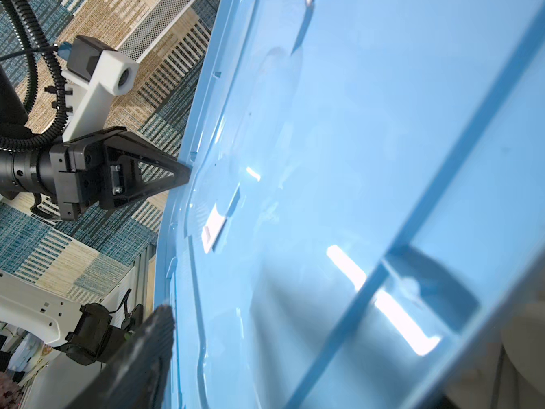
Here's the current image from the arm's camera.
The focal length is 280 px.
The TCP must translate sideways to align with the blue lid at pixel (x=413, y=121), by 0.03 m to the right.
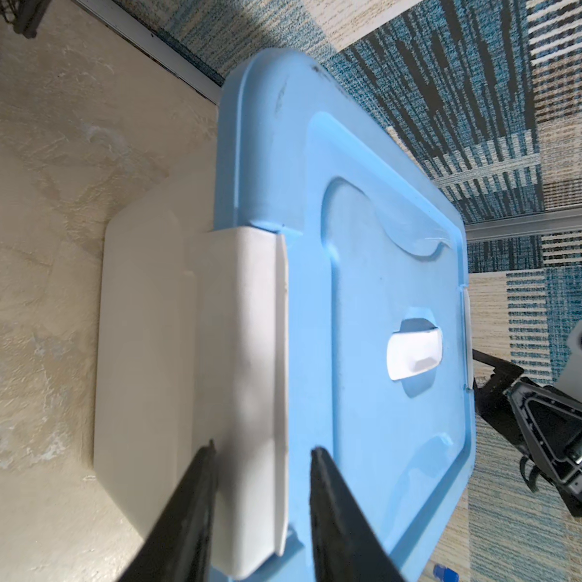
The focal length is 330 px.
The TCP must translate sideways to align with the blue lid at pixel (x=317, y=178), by 0.02 m to the right.
